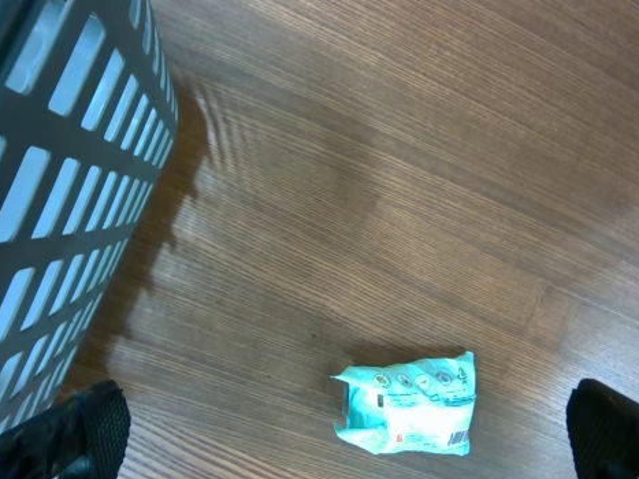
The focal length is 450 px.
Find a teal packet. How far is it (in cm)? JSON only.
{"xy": [411, 398], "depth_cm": 31.4}
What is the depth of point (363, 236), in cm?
34.3
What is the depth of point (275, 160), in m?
0.329
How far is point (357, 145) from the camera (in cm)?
33.9
